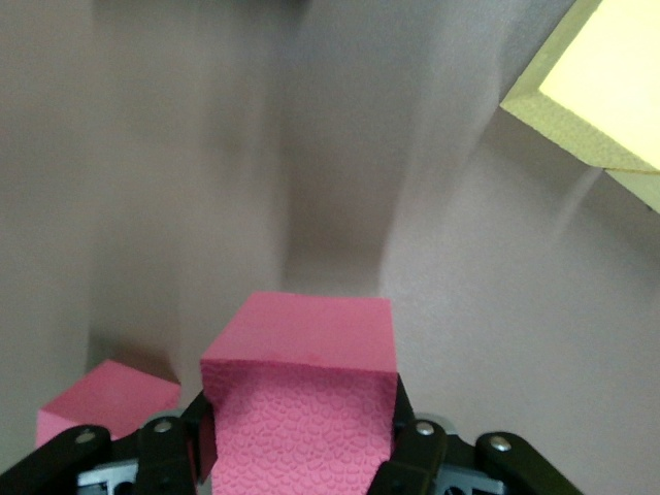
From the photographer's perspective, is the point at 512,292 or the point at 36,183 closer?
the point at 512,292

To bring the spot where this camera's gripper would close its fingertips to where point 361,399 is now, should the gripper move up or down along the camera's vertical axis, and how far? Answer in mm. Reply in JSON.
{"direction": "up", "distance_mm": 18}

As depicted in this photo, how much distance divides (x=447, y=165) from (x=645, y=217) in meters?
0.109

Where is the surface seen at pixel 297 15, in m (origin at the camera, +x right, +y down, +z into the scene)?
(-0.019, -0.128, 0.215)

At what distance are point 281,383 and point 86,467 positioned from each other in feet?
0.171

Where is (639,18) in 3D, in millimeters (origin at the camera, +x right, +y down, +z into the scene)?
(111, -85, 144)

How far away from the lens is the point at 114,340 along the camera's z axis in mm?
283

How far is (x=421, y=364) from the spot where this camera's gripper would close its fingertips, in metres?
0.112

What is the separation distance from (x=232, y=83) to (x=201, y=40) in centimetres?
2.9

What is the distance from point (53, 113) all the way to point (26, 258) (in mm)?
104

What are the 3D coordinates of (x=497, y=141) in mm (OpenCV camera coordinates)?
(89, -60, 216)

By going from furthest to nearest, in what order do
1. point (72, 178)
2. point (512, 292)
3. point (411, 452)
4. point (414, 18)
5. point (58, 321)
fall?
point (58, 321) → point (72, 178) → point (512, 292) → point (414, 18) → point (411, 452)

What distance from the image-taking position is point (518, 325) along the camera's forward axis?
23.8cm

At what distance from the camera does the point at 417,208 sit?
0.231m

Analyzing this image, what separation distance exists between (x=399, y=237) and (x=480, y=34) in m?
0.115

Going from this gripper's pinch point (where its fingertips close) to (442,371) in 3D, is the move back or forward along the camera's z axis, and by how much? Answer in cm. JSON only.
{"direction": "forward", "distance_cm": 8.9}

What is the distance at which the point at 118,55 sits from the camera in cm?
23.5

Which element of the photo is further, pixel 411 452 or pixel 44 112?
pixel 44 112

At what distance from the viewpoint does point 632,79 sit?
0.149m

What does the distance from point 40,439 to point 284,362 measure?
8.15 inches

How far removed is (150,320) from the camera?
275mm

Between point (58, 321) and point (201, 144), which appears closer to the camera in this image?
point (201, 144)

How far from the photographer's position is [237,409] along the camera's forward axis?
12.4 cm

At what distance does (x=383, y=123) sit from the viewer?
0.222 m

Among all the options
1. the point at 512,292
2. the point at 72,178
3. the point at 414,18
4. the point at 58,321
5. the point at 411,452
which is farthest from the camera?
the point at 58,321

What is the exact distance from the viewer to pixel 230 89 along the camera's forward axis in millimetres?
230

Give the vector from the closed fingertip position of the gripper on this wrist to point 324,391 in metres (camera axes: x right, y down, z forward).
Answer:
(0.008, -0.021, -0.045)
